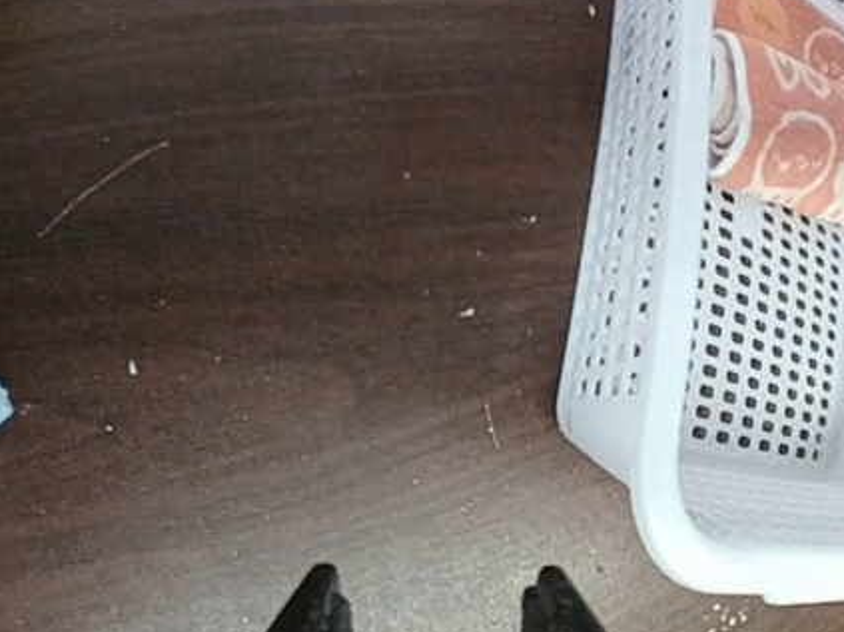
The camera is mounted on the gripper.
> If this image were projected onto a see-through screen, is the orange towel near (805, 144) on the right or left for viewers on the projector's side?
right
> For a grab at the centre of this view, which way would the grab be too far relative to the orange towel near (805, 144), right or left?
left
